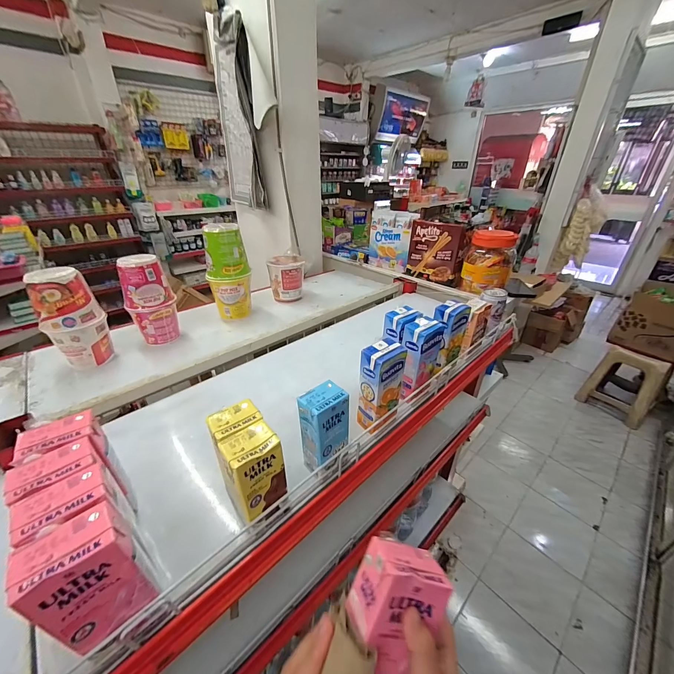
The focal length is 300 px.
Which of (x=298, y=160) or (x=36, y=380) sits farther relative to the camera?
(x=298, y=160)

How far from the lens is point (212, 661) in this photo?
416 millimetres

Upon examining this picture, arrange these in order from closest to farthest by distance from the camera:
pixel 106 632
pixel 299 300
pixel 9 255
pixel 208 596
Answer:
1. pixel 106 632
2. pixel 208 596
3. pixel 299 300
4. pixel 9 255

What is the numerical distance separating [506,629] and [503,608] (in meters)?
0.06

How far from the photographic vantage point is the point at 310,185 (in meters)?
1.03

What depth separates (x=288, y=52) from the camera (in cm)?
83.1

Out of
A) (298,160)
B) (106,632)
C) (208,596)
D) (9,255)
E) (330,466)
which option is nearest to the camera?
(106,632)

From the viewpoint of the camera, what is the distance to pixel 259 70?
31.48 inches

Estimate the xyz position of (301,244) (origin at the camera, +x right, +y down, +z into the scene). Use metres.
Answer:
(-0.130, -0.335, 1.072)

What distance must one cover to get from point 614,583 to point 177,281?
2589 millimetres

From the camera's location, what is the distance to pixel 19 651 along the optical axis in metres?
0.25

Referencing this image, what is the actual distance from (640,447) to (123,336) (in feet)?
9.45

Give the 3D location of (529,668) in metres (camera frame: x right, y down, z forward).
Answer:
(0.678, 1.167, 1.040)

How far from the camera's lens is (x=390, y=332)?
1.582 ft

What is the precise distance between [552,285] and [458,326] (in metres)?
2.47

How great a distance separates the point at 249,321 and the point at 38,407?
0.42 meters

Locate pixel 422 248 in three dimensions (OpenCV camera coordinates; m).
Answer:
(0.275, -0.284, 0.953)

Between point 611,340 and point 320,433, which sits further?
point 611,340

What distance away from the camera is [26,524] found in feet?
0.67

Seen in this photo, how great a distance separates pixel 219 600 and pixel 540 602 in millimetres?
1504

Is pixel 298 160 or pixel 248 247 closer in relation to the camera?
pixel 298 160

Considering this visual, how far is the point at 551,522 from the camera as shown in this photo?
1432 mm

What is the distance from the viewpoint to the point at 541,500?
1.50m
